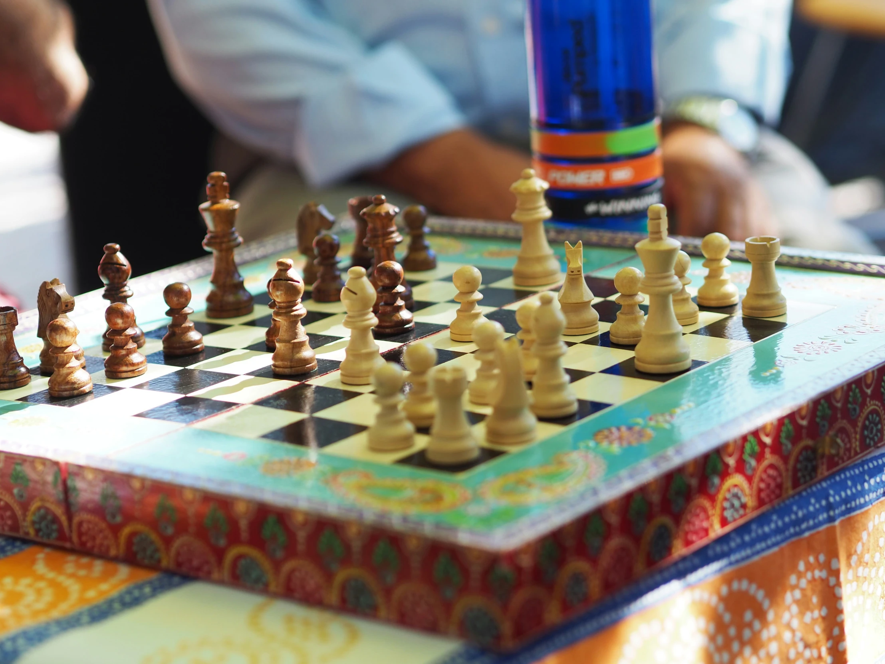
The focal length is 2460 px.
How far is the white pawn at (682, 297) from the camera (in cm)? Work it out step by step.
Edges: (679, 250), (691, 324)
True size ≈ 3.8 cm
Size in the image = √((691 − 679)² + (324 − 250)²) = 75 px
Depth = focal length × true size ÷ size in the image = 2460 × 3.8 ÷ 75 = 124.6 cm
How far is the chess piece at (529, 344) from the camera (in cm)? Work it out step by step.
Edges: (528, 299), (526, 381)
True size ≈ 4.0 cm
Size in the image = √((528 − 526)² + (381 − 299)²) = 82 px
Depth = focal length × true size ÷ size in the image = 2460 × 4.0 ÷ 82 = 120.0 cm
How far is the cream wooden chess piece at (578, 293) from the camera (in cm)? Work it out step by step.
Edges: (567, 241), (582, 334)
True size ≈ 4.8 cm
Size in the image = √((582 − 567)² + (334 − 241)²) = 94 px
Depth = focal length × true size ÷ size in the image = 2460 × 4.8 ÷ 94 = 125.6 cm
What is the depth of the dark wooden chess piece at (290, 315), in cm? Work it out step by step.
Edges: (288, 258), (295, 374)
True size ≈ 5.8 cm
Size in the image = √((295 − 288)² + (374 − 258)²) = 116 px
Depth = focal length × true size ÷ size in the image = 2460 × 5.8 ÷ 116 = 123.0 cm
